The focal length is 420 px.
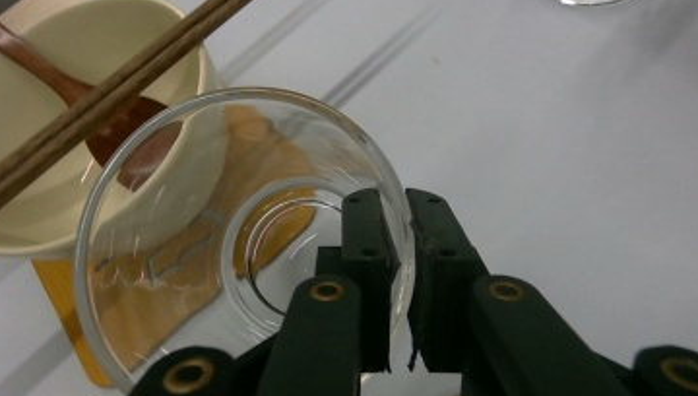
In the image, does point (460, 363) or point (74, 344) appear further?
point (74, 344)

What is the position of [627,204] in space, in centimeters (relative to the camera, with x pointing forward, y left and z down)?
(17.7, -11.9, 0.3)

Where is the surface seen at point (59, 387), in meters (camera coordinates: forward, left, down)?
(0.198, 0.136, 0.089)

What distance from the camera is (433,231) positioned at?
8.8cm

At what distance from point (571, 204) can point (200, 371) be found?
171 millimetres

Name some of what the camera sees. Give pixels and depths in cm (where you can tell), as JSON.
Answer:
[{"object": "orange coaster", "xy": [72, 319]}, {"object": "brown spoon", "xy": [4, 43], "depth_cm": 18.7}, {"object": "cream bowl", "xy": [51, 115]}]

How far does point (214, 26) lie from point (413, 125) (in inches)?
4.04

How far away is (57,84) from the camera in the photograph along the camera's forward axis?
0.190 meters

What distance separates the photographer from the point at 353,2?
25.3cm

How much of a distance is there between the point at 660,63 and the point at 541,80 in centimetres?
5.5

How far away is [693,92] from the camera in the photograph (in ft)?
0.622

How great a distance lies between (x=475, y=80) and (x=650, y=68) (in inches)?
3.22

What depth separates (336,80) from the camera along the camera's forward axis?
0.764 feet

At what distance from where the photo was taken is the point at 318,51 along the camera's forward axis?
243 millimetres

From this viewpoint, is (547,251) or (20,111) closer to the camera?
(547,251)

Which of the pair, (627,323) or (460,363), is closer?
(460,363)

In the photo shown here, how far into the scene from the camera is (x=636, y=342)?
15.7 cm

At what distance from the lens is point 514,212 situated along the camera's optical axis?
0.607 feet
